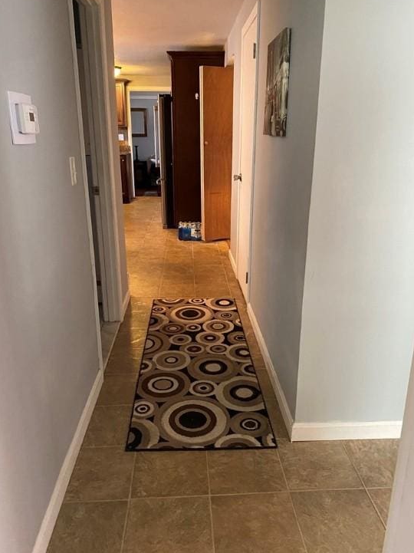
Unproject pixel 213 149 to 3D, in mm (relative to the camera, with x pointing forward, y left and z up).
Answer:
(4823, -75, 1469)

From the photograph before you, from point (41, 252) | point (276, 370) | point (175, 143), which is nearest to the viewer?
point (41, 252)

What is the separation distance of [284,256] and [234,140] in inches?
87.5

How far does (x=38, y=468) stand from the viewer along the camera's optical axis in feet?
4.42

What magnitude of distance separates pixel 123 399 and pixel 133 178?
23.0 ft

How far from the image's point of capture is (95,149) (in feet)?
8.92

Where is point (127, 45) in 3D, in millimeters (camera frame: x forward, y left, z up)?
(5097, 972, 2825)

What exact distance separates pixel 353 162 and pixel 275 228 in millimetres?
745

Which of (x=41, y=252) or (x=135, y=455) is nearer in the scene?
(x=41, y=252)

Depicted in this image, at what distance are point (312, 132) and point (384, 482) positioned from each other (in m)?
1.38

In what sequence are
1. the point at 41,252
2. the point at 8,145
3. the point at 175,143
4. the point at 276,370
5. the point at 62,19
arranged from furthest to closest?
the point at 175,143 → the point at 276,370 → the point at 62,19 → the point at 41,252 → the point at 8,145

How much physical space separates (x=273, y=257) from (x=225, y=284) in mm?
1525

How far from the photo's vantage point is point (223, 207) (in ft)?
16.7

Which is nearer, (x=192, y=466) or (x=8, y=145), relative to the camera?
(x=8, y=145)

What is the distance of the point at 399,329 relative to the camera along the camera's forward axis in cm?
176

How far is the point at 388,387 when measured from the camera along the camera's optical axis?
184 centimetres

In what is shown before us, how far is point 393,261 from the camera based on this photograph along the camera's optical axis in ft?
5.41

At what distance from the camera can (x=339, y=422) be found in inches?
73.9

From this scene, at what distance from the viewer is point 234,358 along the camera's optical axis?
2.58 m

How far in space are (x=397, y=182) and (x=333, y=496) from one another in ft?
3.94

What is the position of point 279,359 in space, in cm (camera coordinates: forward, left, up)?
(217, -37, -43)

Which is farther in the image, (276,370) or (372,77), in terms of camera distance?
(276,370)

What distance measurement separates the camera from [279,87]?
2.01 m
